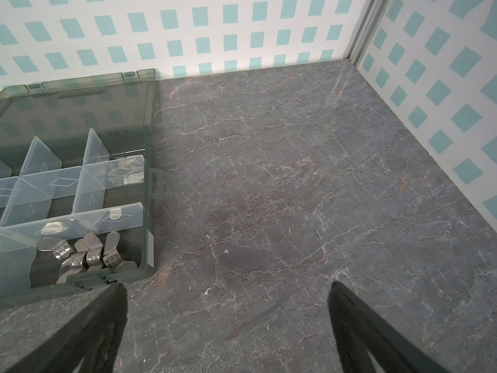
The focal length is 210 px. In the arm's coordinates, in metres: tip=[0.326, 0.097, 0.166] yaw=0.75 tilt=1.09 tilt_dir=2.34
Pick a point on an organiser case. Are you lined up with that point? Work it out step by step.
Organiser case: pixel (148, 200)
Where the gripper would land if it went straight down: (230, 321)
Error right in the picture ≈ -0.092 m
Error up in the picture ≈ 0.109 m
Picture right, in the arm's axes = (cos(yaw), sin(yaw)) = (cos(0.75), sin(0.75)) = (0.732, 0.682)
Picture up, in the arm's axes = (-sin(yaw), cos(yaw)) = (-0.682, 0.732)
Move = error right × picture right + error up × picture up = -0.092 × (0.732, 0.682) + 0.109 × (-0.682, 0.732) = (-0.142, 0.017) m
Target = tip + move = (0.326, 0.097) + (-0.142, 0.017) = (0.184, 0.114) m
Distance to move = √((-0.142)² + 0.017²) = 0.143 m
Lined up (within 0.02 m)? 0.143 ≥ 0.02, so no
